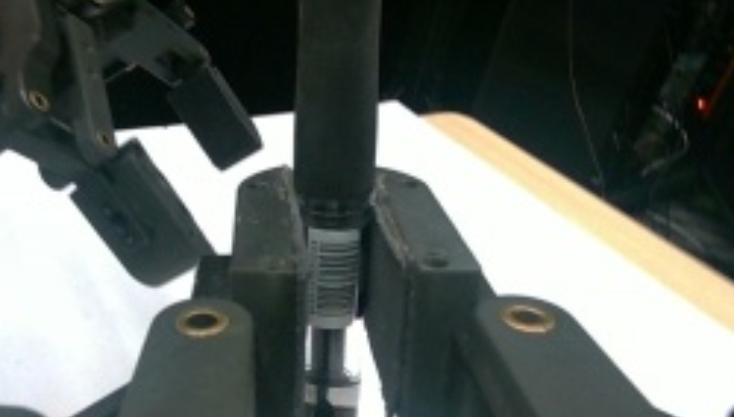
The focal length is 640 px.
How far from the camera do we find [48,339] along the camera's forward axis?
29.7cm

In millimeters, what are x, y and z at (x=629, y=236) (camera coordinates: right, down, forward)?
(209, 22, 553)

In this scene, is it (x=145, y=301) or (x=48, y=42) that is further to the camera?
(x=145, y=301)

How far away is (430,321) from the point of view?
0.256 feet

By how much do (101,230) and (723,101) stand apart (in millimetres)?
1801

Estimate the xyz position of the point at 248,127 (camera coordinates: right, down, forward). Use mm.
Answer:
(-51, -35, 269)

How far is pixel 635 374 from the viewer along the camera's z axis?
381 mm

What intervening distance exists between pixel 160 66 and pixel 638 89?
1.58 meters

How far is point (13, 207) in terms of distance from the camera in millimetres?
372

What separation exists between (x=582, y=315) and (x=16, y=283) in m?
0.33

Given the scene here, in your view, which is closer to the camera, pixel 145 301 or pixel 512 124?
pixel 145 301

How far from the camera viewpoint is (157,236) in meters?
0.17

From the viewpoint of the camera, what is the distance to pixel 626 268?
0.47 m

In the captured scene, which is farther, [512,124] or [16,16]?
[512,124]

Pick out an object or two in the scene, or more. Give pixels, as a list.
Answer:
- pen [336,54]

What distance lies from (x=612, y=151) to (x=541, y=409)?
5.238ft

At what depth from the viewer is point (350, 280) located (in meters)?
0.10

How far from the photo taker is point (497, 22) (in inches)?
58.48
